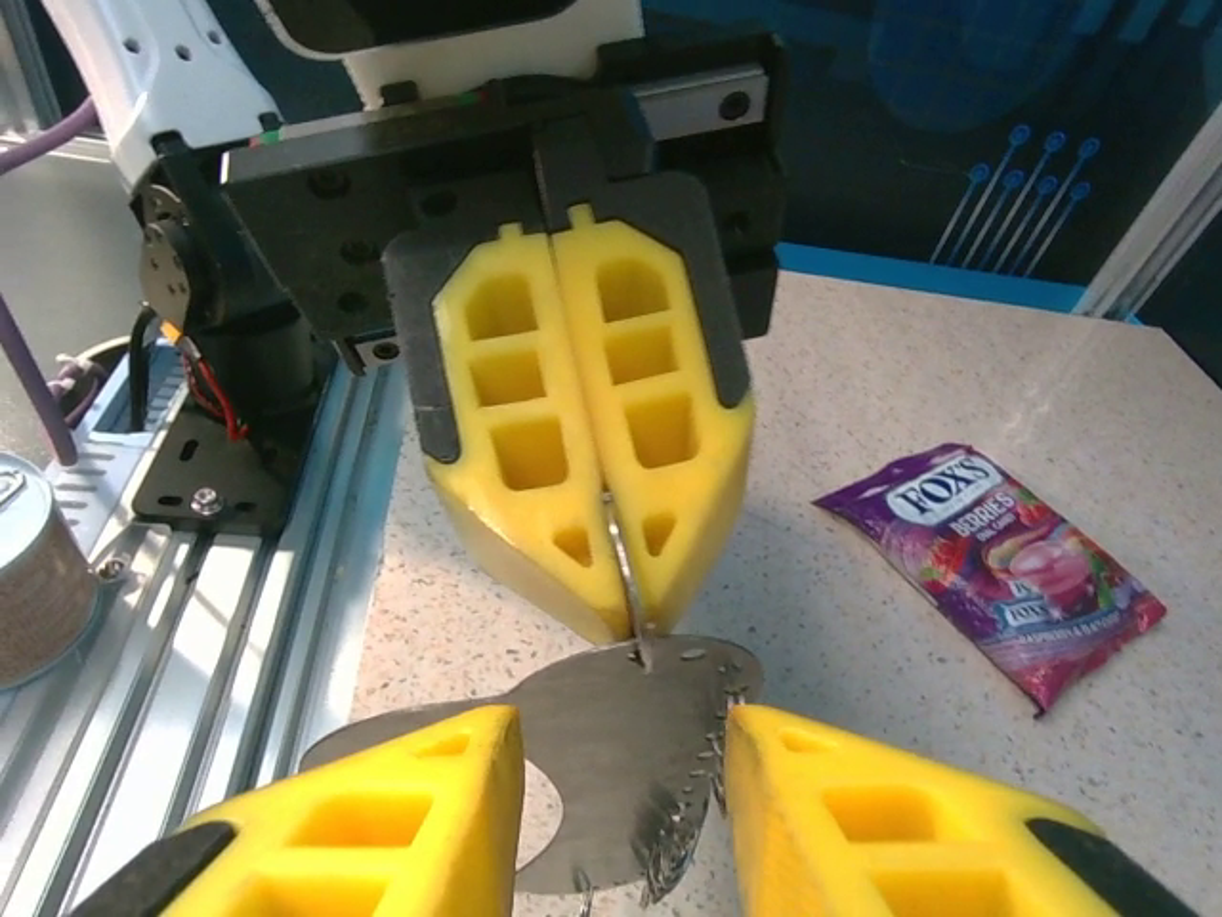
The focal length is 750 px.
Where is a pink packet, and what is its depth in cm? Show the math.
Position in the image: (1045, 602)
Edge pixels: (892, 464), (1105, 660)
Apparent span = sqrt((1105 - 892)**2 + (660 - 464)**2) = 289 px
Real span ~ 16.2 cm
Depth = focal length * real span / apparent span = 750 * 16.2 / 289 = 42.0 cm
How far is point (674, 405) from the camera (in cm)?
11.3
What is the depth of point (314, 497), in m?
0.394
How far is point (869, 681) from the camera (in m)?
0.378
